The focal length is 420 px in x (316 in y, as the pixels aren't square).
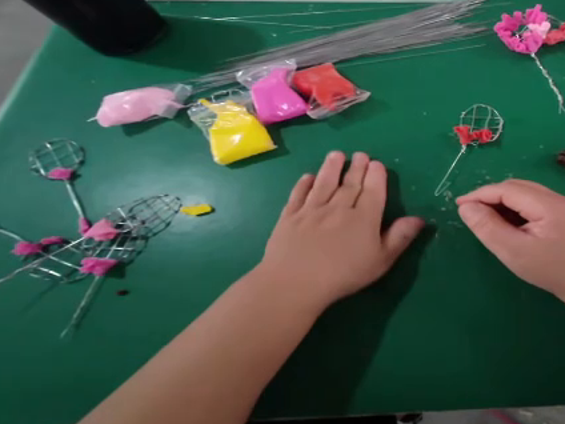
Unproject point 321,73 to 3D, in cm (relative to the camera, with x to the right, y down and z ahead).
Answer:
(3.0, -16.7, 37.8)

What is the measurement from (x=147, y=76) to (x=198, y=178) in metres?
0.172

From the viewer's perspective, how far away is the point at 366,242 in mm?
286

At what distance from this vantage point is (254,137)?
388 mm

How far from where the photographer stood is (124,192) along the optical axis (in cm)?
42.7

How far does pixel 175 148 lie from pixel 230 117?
0.066 metres

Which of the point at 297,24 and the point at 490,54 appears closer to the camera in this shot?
the point at 490,54

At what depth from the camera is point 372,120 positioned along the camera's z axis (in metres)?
0.369

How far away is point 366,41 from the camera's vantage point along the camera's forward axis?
0.401 meters

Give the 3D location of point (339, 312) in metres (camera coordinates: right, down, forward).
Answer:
(0.039, 0.087, 0.303)

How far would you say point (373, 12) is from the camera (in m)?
0.415

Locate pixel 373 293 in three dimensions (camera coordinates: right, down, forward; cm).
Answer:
(6.2, 7.4, 30.1)

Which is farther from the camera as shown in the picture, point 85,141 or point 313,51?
point 85,141

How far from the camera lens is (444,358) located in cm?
28.4

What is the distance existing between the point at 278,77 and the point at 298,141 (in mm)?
80

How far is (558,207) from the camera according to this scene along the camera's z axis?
222mm

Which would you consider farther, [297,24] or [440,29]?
[297,24]

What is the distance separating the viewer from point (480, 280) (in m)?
0.292

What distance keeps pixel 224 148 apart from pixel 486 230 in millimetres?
243

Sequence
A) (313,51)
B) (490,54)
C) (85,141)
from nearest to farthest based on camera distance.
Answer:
(490,54), (313,51), (85,141)

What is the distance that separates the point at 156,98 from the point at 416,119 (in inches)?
9.43

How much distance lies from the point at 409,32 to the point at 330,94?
0.135 metres

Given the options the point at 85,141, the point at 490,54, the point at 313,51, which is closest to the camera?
the point at 490,54
